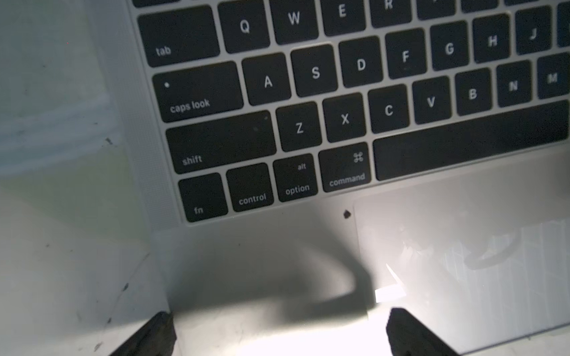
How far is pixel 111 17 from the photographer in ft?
0.275

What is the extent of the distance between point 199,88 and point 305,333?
0.367 ft

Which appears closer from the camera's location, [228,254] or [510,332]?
[228,254]

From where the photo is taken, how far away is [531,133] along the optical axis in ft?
0.346

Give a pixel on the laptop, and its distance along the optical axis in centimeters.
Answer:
(280, 248), 9.7 centimeters

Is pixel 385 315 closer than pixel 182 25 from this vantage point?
No

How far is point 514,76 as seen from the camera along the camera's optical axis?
0.101m

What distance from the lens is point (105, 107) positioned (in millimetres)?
88

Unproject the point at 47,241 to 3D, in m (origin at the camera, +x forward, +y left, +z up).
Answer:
(0.090, 0.099, -0.024)

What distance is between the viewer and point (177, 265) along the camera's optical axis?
94mm

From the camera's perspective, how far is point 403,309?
0.282 feet

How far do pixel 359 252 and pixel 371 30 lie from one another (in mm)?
88

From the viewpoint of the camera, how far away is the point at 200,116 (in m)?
0.089

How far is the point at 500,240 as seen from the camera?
0.361ft

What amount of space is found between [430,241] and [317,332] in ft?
0.221

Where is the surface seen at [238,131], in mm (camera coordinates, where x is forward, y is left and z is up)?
(90, 19, 17)

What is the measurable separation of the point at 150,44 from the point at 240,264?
88 mm
